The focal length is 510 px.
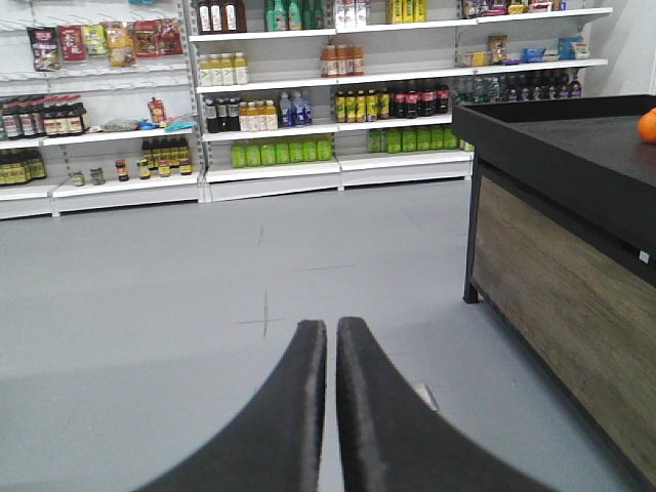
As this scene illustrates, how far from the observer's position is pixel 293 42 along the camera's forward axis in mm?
3509

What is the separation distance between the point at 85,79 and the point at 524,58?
3.012 meters

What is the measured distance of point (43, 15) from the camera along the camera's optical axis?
10.712 feet

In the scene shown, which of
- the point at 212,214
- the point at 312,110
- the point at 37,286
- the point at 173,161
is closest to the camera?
the point at 37,286

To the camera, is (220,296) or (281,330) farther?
(220,296)

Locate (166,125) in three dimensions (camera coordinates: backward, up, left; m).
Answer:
(-3.394, 0.690, 1.067)

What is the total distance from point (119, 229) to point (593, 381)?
2.649 metres

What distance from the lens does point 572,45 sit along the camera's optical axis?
3602 millimetres

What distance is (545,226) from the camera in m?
1.367

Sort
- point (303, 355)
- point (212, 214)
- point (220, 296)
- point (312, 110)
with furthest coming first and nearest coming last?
point (312, 110) > point (212, 214) > point (220, 296) > point (303, 355)

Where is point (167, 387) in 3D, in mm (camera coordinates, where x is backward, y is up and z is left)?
(-1634, -509, 510)

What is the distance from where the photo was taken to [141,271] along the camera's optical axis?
2465mm

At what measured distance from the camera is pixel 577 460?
127.3cm

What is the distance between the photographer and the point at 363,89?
357.5 centimetres

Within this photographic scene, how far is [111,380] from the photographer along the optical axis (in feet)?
5.523

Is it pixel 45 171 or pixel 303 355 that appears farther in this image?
pixel 45 171

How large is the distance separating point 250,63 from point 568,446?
9.886 ft

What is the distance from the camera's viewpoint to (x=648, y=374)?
1026 millimetres

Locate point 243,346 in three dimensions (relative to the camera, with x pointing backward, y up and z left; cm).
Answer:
(-182.1, -42.2, 29.9)

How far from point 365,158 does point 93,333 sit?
224.7 centimetres

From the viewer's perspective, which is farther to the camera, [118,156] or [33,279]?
[118,156]

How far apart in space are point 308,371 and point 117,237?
3.061m

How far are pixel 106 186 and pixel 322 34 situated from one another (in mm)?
1715
